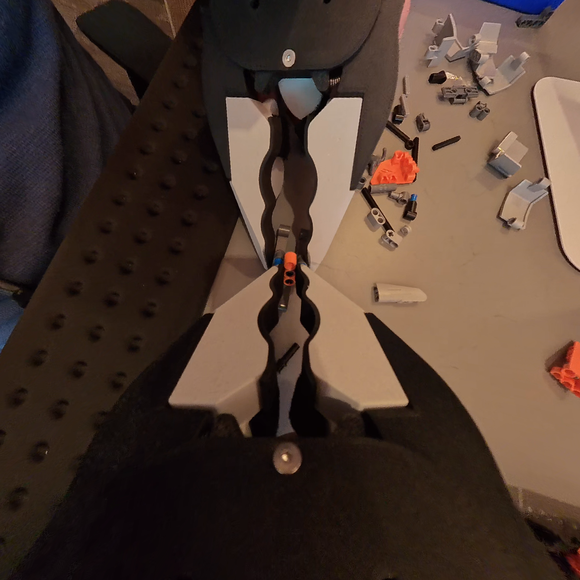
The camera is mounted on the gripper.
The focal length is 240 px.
Prompt: How far is the white tray seen at (558, 157) from where the picture was taken? Give it in cm. Digits only.
Response: 24.2

Prompt: How far is the surface at (89, 519) from where the picture was taken? Give it in cm. Digits only.
Response: 4.2

Prompt: How far is the surface at (496, 439) from where the picture was taken? Give it in cm. Digits only.
Response: 17.7

Prompt: How far is the surface at (338, 146) from where the picture was taken? Give it in cm. Digits only.
Response: 12.4

